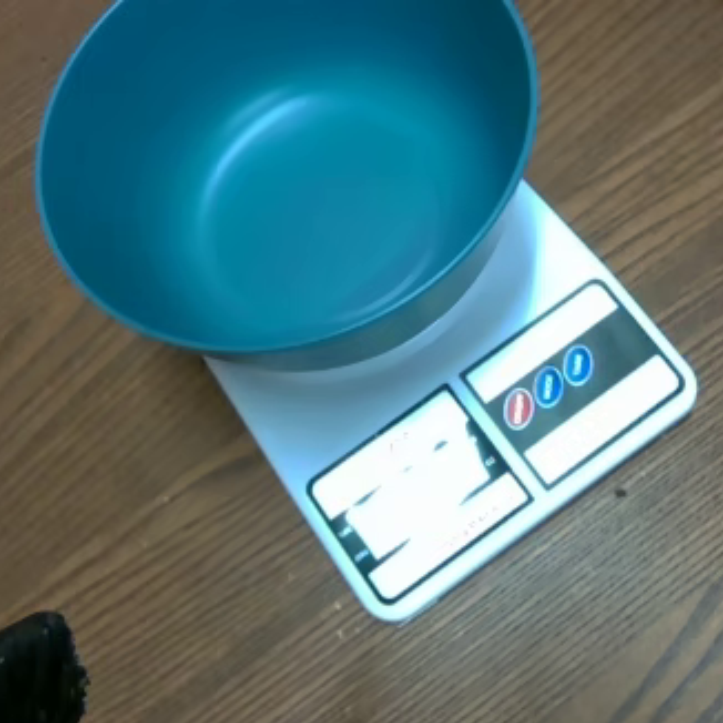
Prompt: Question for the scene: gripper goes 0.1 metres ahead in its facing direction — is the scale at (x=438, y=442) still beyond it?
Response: Yes.

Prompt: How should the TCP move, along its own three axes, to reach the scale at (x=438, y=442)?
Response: Right by 0.003 metres / down by 0.063 metres / forward by 0.169 metres.

